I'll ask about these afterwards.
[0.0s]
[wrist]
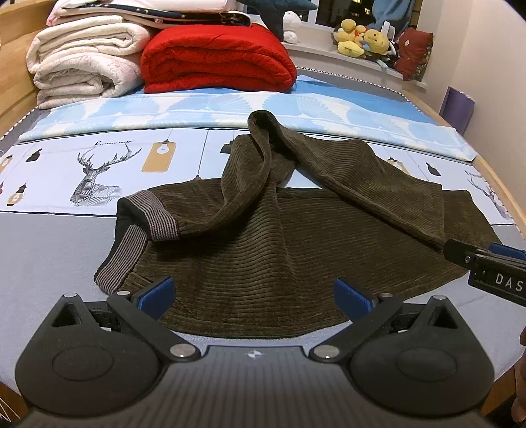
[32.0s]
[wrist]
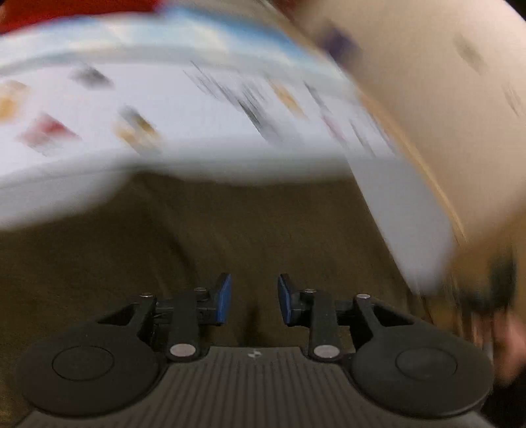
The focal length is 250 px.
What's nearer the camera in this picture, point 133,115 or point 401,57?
point 133,115
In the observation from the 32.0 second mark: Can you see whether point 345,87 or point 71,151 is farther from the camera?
point 345,87
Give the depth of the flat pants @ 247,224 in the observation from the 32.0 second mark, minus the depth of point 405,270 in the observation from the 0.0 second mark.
-0.079m
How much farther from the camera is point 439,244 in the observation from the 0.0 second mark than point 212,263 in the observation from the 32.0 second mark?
0.147m
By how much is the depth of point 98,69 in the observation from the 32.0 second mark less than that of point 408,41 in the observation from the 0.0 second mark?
0.687m
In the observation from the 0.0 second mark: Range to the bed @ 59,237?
around 0.341m
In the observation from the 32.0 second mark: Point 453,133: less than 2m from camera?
yes
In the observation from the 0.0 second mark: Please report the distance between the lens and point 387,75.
around 1.155m
